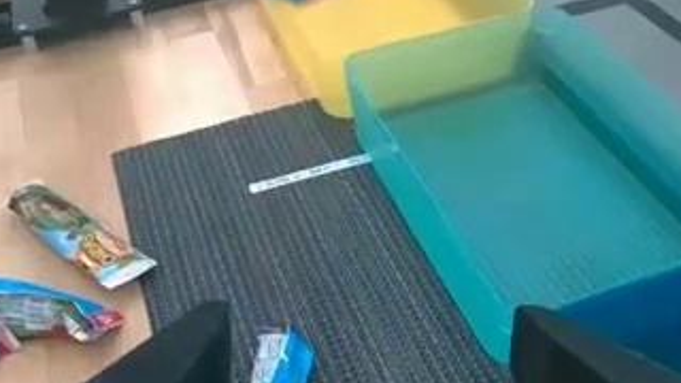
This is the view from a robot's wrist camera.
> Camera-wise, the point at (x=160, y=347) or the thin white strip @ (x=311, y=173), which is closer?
The closer one is the point at (x=160, y=347).
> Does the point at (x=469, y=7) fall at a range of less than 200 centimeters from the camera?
Yes
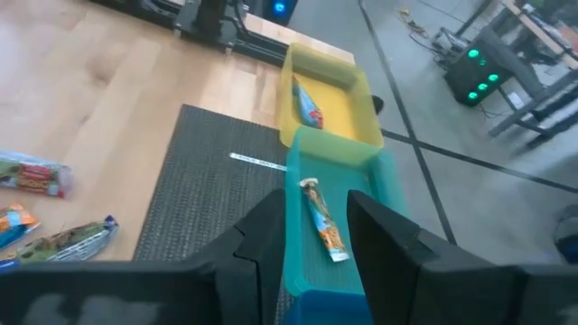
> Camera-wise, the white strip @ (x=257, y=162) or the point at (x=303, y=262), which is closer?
The closer one is the point at (x=303, y=262).
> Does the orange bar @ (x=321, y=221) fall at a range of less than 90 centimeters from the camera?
Yes
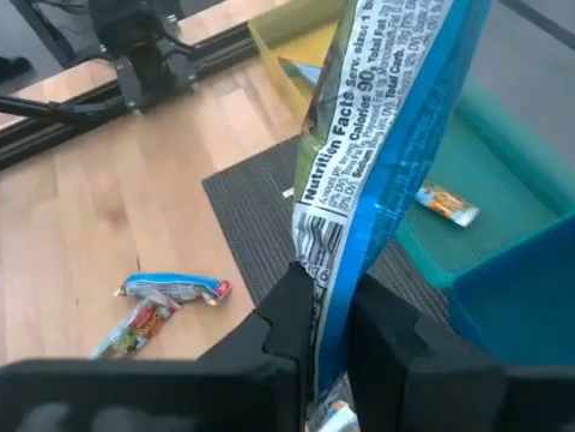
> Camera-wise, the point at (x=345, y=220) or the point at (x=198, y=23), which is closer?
The closer one is the point at (x=345, y=220).
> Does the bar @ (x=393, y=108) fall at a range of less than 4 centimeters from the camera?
No
